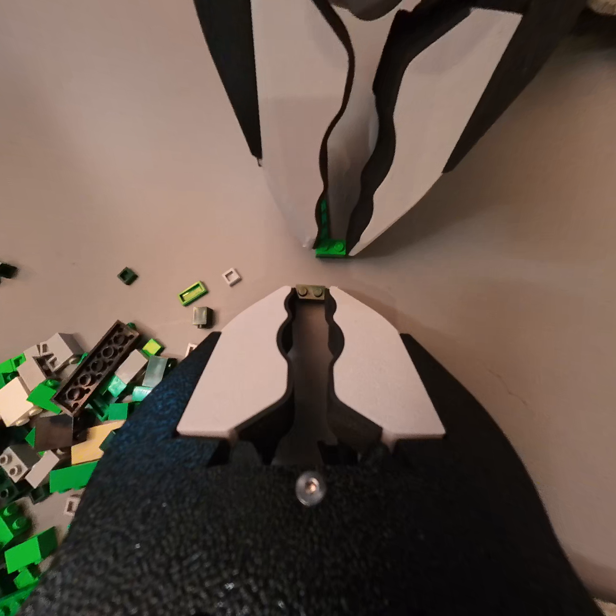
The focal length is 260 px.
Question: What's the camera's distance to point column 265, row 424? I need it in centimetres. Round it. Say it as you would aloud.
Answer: seven centimetres

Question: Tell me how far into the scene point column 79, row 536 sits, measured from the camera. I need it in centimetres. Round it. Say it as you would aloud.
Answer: five centimetres

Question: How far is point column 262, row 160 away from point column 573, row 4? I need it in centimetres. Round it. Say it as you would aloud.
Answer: nine centimetres

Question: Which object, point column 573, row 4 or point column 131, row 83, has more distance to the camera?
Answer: point column 131, row 83

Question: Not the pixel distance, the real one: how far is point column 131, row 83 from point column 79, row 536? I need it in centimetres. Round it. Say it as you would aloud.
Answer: twenty-six centimetres

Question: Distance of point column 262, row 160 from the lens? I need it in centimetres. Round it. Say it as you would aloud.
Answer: nine centimetres

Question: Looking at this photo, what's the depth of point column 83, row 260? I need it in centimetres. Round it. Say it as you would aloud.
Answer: sixteen centimetres

